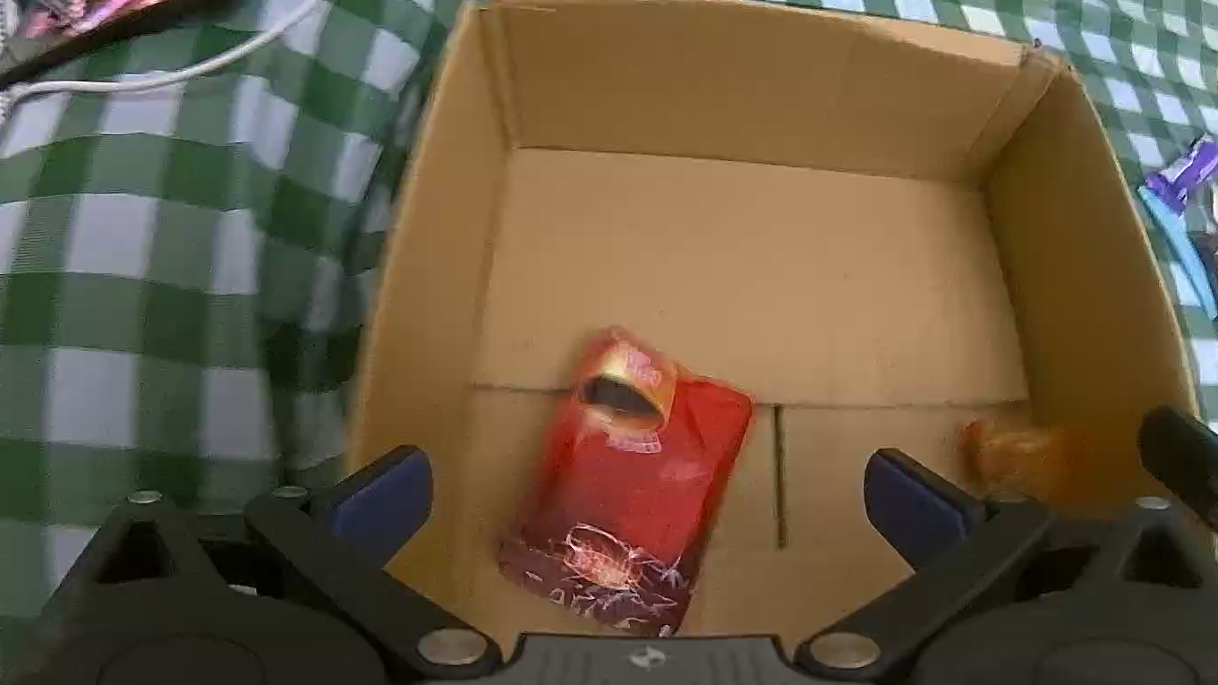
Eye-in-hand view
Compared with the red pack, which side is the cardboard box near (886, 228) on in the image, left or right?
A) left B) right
B
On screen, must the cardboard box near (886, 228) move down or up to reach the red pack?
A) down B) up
A
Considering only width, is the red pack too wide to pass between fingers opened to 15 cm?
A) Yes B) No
B
